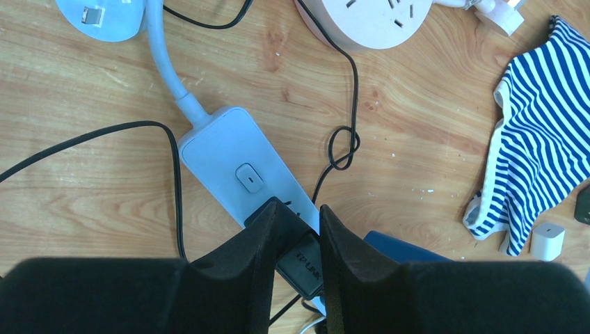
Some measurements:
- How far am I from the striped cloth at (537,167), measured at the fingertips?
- 14.0 inches
